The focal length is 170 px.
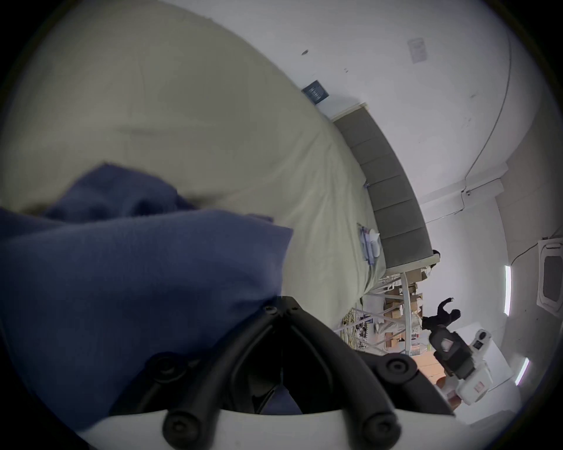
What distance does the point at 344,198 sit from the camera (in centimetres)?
48.1

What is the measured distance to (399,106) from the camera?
3.167ft

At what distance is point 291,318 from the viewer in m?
0.083

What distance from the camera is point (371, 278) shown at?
1.774 feet

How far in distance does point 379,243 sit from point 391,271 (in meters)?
0.181

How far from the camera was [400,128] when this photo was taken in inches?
47.94

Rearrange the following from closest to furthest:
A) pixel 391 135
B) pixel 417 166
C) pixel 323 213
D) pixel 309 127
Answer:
pixel 323 213
pixel 309 127
pixel 391 135
pixel 417 166

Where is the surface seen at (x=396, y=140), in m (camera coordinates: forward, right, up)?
(1.379, 1.253, 0.933)

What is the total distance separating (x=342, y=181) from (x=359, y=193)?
0.253 metres

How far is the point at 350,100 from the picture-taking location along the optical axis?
973 millimetres

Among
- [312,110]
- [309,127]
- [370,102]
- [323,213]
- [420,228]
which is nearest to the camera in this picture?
[323,213]

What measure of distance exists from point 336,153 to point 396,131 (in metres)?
1.360

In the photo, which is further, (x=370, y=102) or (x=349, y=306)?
(x=370, y=102)

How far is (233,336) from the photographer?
64 millimetres

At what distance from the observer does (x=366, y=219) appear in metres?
0.723

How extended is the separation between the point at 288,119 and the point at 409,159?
225.7 cm

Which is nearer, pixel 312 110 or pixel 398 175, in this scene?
pixel 312 110

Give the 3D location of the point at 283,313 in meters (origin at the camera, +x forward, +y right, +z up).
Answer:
(0.088, 0.001, -0.051)

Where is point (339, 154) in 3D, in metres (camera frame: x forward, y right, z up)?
(0.629, 0.240, 0.299)

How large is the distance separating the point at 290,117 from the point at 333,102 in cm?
101.7

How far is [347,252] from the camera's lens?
372 millimetres

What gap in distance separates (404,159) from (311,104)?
184.6cm

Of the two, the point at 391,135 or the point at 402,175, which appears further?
the point at 391,135
